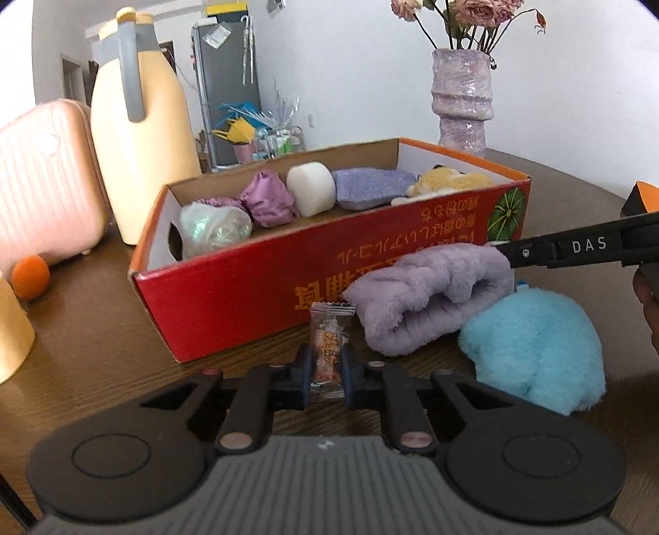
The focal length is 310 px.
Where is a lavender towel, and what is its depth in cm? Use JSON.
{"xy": [424, 298], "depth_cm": 15.9}
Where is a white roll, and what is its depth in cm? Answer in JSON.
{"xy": [309, 182], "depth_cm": 31.9}
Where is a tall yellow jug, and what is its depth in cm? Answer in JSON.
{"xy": [140, 121], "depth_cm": 26.7}
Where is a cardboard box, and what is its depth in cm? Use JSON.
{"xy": [255, 288], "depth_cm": 17.1}
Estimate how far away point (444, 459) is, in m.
0.053
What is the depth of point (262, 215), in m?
0.312
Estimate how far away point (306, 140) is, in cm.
186.3
